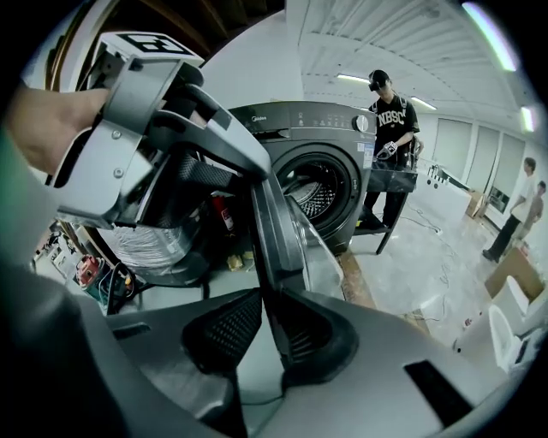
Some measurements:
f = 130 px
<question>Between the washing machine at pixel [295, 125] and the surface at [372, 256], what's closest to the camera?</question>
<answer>The washing machine at pixel [295, 125].</answer>
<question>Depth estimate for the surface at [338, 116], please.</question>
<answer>34.8 cm.</answer>
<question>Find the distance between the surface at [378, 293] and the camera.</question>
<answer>77.5 cm.</answer>
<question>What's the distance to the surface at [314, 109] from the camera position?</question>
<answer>33.2 cm.</answer>
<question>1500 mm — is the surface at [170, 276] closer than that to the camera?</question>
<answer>Yes.</answer>
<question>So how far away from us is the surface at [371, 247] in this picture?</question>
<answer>115.5 cm.</answer>
